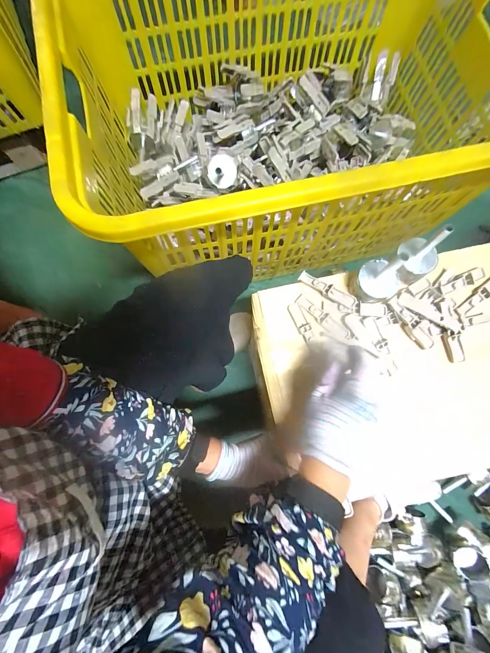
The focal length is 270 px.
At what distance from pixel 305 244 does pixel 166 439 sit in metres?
0.46

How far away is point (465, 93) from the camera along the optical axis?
62.4 cm

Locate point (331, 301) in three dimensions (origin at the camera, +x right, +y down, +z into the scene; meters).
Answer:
(0.142, -0.037, 0.443)

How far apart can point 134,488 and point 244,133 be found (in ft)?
2.65

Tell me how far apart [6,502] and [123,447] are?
0.14 m

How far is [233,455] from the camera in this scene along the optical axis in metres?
0.35

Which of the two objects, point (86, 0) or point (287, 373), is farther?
point (86, 0)

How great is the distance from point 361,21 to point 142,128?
61.1cm

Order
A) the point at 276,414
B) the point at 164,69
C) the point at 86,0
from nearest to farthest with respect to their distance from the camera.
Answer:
the point at 276,414 → the point at 86,0 → the point at 164,69

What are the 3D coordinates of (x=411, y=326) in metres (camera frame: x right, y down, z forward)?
(0.261, 0.005, 0.417)

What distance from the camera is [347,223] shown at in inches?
20.81

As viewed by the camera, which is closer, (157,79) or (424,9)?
(157,79)

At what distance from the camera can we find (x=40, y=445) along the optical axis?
205 millimetres

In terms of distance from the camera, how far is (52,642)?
15.3 centimetres

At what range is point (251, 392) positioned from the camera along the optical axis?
2.224ft

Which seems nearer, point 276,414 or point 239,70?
point 276,414

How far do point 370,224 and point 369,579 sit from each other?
767mm

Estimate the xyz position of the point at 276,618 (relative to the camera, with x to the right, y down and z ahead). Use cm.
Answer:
(2.4, 22.7, 18.6)

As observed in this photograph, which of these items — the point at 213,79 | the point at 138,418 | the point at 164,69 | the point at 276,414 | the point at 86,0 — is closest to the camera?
the point at 138,418

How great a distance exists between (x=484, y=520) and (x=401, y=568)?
248 millimetres

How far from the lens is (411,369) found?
1.377ft

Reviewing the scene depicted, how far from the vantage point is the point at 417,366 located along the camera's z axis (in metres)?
0.42

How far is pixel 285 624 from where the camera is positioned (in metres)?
0.18
